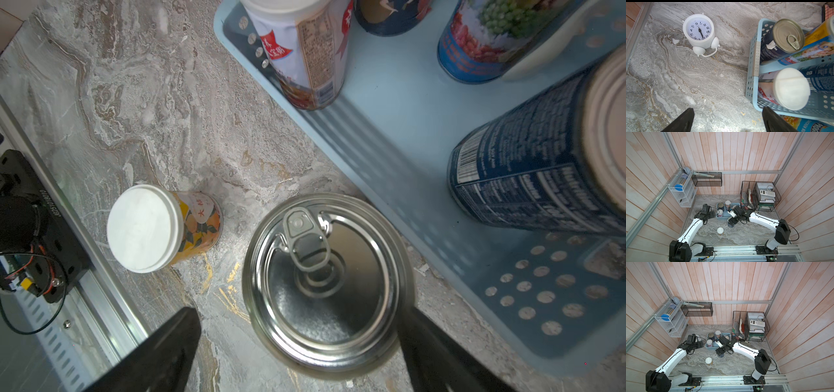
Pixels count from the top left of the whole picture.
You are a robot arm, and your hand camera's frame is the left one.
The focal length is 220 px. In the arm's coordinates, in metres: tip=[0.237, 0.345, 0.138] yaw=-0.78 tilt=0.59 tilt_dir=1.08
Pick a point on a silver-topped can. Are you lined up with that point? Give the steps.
Silver-topped can: pixel (327, 285)
Spot straight below the gripper: (309, 302)
Error right in the picture ≈ 0.009 m
Error up in the picture ≈ 0.009 m
Picture right, in the arm's axes = (cos(yaw), sin(yaw)) = (cos(-0.78), sin(-0.78)) = (0.711, -0.703)
Picture up, in the arm's axes = (-sin(yaw), cos(yaw)) = (0.703, 0.711)
Move = error right * picture right + error up * picture up = 0.009 * (0.711, -0.703) + 0.009 * (0.703, 0.711) = (0.013, 0.000) m
New position = tip + move = (0.237, 0.345) + (0.013, 0.000) = (0.250, 0.345) m
Distance to move = sqrt(0.013^2 + 0.000^2) = 0.013 m
Lined up (within 0.02 m)? 0.013 < 0.02, so yes
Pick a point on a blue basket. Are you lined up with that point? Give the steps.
Blue basket: pixel (389, 111)
Spot straight below the gripper: (309, 302)
Error right in the picture ≈ 0.063 m
Error up in the picture ≈ 0.137 m
Picture right, in the arm's axes = (cos(yaw), sin(yaw)) = (cos(-0.78), sin(-0.78)) = (0.711, -0.703)
Picture up, in the arm's axes = (-sin(yaw), cos(yaw)) = (0.703, 0.711)
Move = error right * picture right + error up * picture up = 0.063 * (0.711, -0.703) + 0.137 * (0.703, 0.711) = (0.141, 0.053) m
New position = tip + move = (0.237, 0.345) + (0.141, 0.053) = (0.378, 0.398) m
Distance to move = sqrt(0.141^2 + 0.053^2) = 0.151 m
Lined up (within 0.02 m)? 0.151 >= 0.02, so no
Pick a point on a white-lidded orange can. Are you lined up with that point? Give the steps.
White-lidded orange can: pixel (145, 227)
Spot straight below the gripper: (309, 302)
Error right in the picture ≈ -0.136 m
Error up in the picture ≈ 0.033 m
Picture right, in the arm's axes = (cos(yaw), sin(yaw)) = (cos(-0.78), sin(-0.78)) = (0.711, -0.703)
Picture up, in the arm's axes = (-sin(yaw), cos(yaw)) = (0.703, 0.711)
Move = error right * picture right + error up * picture up = -0.136 * (0.711, -0.703) + 0.033 * (0.703, 0.711) = (-0.073, 0.119) m
New position = tip + move = (0.237, 0.345) + (-0.073, 0.119) = (0.164, 0.464) m
Distance to move = sqrt((-0.073)^2 + 0.119^2) = 0.140 m
Lined up (within 0.02 m)? 0.140 >= 0.02, so no
